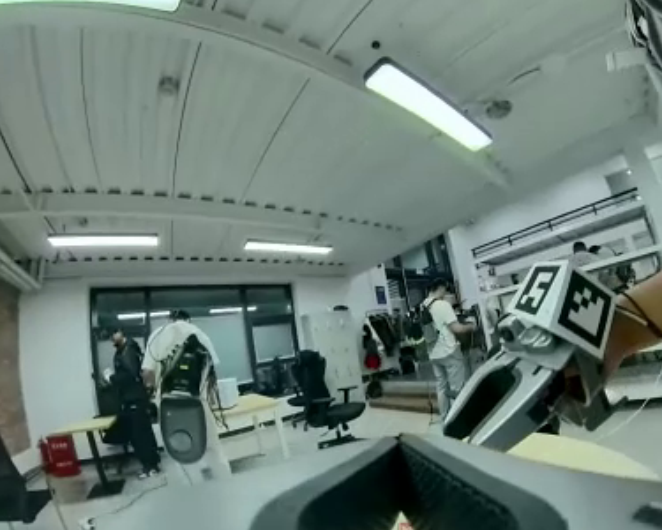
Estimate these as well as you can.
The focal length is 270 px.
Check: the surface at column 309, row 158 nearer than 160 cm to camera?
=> No
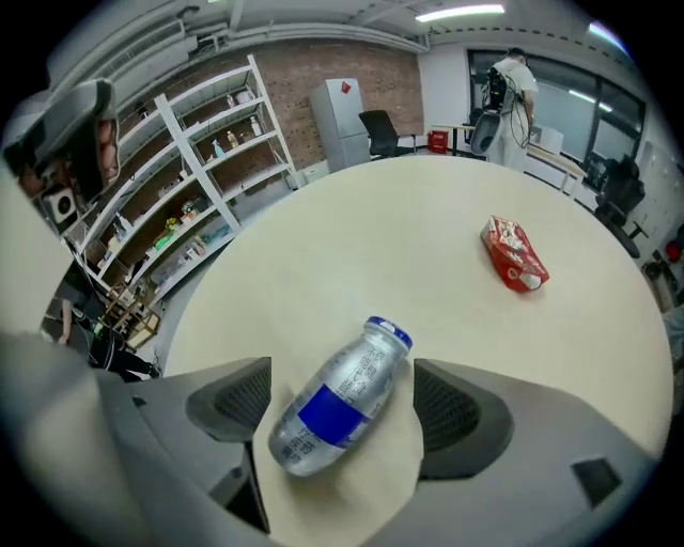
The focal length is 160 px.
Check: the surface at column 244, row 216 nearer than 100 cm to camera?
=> No
